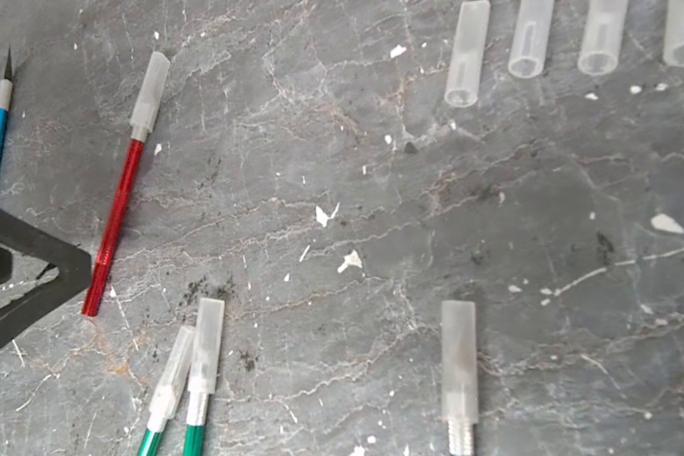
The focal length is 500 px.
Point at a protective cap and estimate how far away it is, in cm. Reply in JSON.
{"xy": [166, 396], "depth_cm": 23.3}
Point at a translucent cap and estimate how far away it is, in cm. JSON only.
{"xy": [462, 83], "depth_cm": 19.8}
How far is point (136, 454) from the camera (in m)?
0.25
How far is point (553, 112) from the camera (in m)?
0.19
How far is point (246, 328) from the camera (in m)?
0.23
